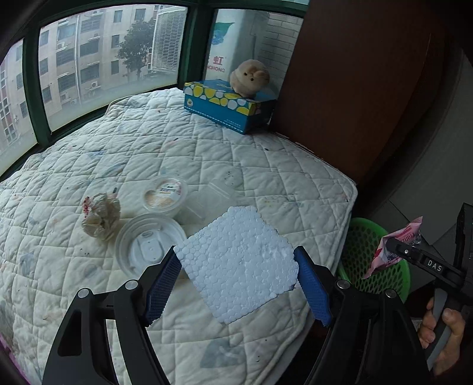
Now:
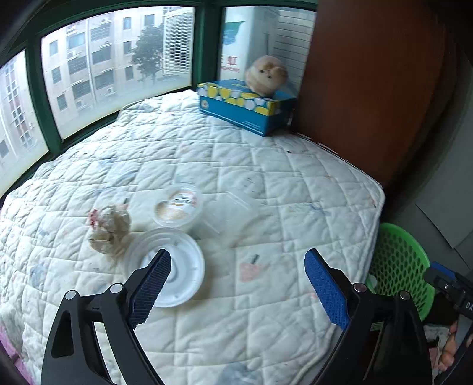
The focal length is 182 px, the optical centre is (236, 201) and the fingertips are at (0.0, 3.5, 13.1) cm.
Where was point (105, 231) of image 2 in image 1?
[98, 216]
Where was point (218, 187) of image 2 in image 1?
[200, 179]
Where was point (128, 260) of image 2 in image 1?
[117, 244]
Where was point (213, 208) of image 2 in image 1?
[196, 197]
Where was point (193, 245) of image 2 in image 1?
[178, 229]
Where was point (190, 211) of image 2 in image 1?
[176, 198]
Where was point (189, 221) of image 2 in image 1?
[175, 207]
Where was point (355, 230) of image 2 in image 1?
[327, 221]
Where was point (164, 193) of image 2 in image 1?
[151, 183]
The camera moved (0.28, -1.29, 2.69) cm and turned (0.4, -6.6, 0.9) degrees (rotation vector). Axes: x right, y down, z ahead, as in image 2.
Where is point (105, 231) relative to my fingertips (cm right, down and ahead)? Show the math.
In image 1: (98, 216)
Lens distortion: too large to triangulate
Estimated depth ≈ 17.2 cm
Right of the camera ≈ -15.3 cm
Down from the camera ≈ 3.5 cm
From the fingertips = (right, down, depth) − fingertips = (-15.3, 3.5, 17.2) − (0.0, 3.5, 13.1) = (-15.3, 0.0, 4.1) cm
If I closed now, would that point be between the fingertips? no
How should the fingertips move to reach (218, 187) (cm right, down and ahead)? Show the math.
In image 1: (200, 179)
Lens distortion: small
Without the rotation = (200, 179) rotated by (-0.4, 6.6, -0.9) degrees = (221, 181)
Disparity in y = 181 − 187 = -6 px, too small to triangulate
Estimated depth ≈ 28.8 cm
Right of the camera = (x − centre x) × depth / focal length = (218 − 236) × 28.8 / 182 = -2.8 cm
Down from the camera = (y − centre y) × depth / focal length = (187 − 201) × 28.8 / 182 = -2.2 cm
From the fingertips = (right, down, depth) − fingertips = (-2.8, -2.2, 28.8) − (0.0, 3.5, 13.1) = (-2.8, -5.7, 15.7) cm
If I closed now, would that point be between the fingertips? no
